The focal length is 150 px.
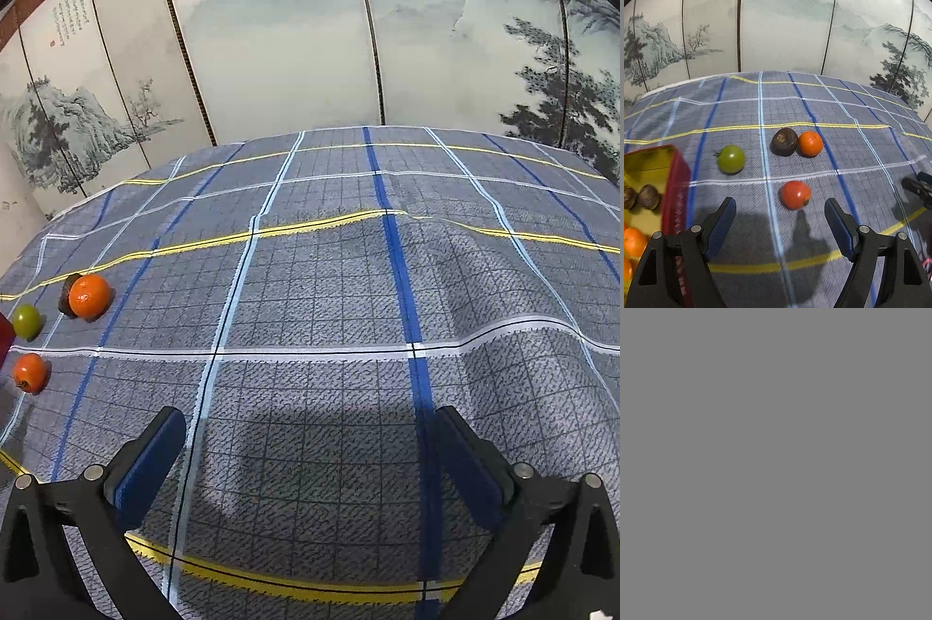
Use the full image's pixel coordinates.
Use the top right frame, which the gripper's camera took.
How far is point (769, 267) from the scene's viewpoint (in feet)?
0.375

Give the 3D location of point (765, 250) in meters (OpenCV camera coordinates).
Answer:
(-0.013, 0.101, 0.128)

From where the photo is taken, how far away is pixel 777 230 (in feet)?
0.473

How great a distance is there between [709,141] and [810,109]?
220 millimetres

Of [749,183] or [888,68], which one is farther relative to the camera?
[888,68]

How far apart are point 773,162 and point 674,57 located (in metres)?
1.178

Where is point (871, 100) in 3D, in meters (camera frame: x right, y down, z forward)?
(0.322, -0.187, 0.405)

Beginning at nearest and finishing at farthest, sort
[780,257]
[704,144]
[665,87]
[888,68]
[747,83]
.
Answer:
[780,257] < [704,144] < [747,83] < [665,87] < [888,68]

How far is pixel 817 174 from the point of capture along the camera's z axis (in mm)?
197

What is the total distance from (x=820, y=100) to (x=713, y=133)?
0.868ft

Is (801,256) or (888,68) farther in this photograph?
(888,68)

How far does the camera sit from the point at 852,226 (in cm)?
7.1

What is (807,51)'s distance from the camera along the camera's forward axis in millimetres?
671

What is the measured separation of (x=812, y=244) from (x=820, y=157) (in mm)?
129

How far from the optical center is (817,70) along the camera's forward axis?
76.3 centimetres

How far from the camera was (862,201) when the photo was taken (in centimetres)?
17.0

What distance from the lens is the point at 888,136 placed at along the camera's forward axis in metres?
0.274
